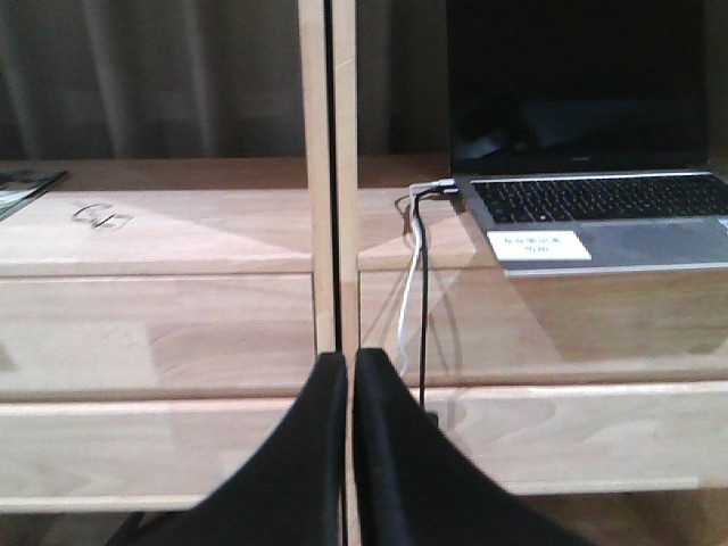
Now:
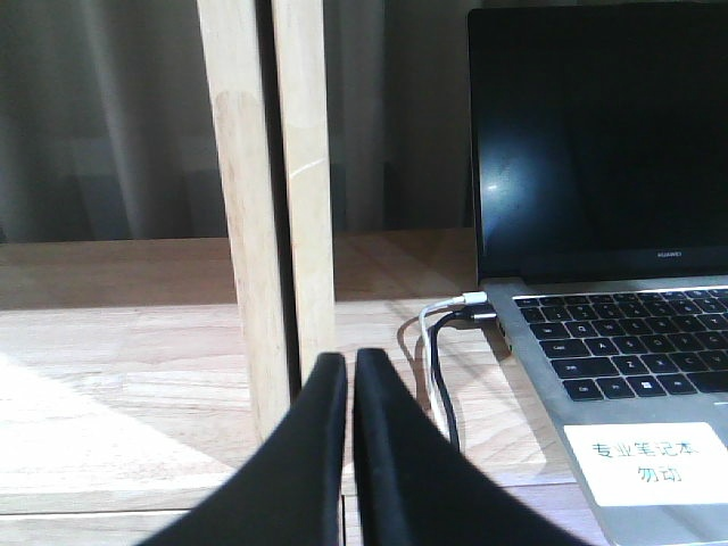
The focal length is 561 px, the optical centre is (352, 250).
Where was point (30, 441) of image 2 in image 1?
[177, 241]
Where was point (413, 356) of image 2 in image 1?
[403, 212]
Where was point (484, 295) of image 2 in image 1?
[452, 180]
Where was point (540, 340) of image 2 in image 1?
[483, 200]
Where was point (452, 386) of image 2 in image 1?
[426, 223]
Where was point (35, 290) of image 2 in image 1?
[152, 182]
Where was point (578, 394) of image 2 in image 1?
[500, 220]
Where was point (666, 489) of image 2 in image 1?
[538, 254]
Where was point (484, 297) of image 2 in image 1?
[452, 181]
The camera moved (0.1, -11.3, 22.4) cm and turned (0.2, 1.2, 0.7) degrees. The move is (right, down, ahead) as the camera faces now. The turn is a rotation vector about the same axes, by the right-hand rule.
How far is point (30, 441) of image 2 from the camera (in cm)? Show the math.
Match in image 1: (177, 241)
Lens distortion: small
Corrected for the turn = (177, 241) rotated by (-0.2, -1.2, -0.7) degrees = (164, 245)
Disparity in y = 245 - 441 = -196 px
Pixels from centre = 245 - 250 = -5 px
Depth = (focal length × move down - pixels from centre × move ahead) / disparity = (561 × (-11.3) - (-5) × 22.4) / (-196) = (-6339.3 - (-112)) / (-196) = -6227.3 / (-196) = 31.8 cm
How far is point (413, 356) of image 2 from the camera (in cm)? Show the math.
Match in image 1: (403, 212)
Lens distortion: small
Corrected for the turn = (403, 212) rotated by (-0.2, -1.2, -0.7) degrees = (391, 213)
Disparity in y = 213 - 356 = -143 px
Pixels from centre = 213 - 250 = -37 px
Depth = (focal length × move down - pixels from centre × move ahead) / disparity = (561 × (-11.3) - (-37) × 22.4) / (-143) = (-6339.3 - (-828.8)) / (-143) = -5510.5 / (-143) = 38.5 cm
